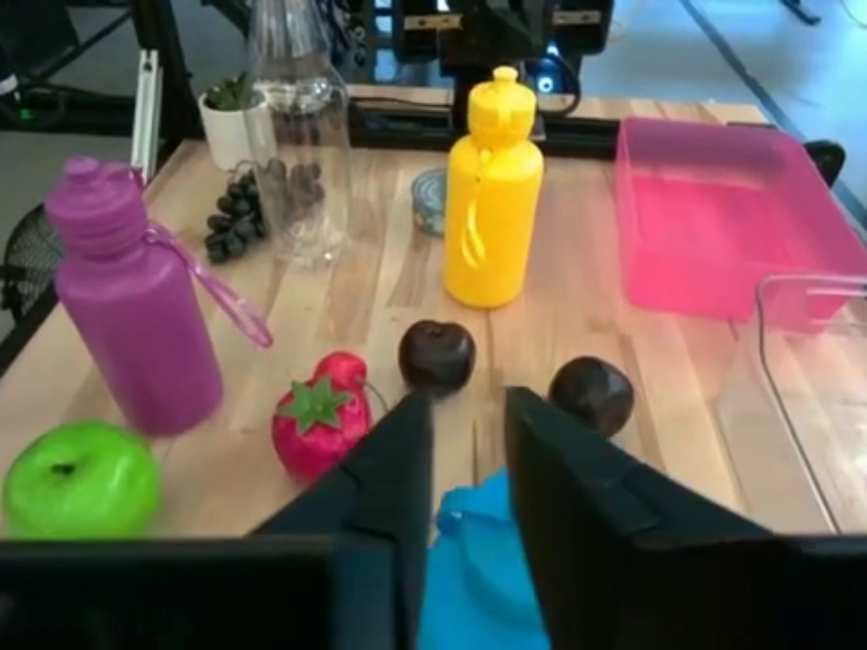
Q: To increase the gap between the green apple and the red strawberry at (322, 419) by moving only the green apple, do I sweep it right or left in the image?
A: Left.
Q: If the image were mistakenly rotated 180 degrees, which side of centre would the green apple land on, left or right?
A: Right.
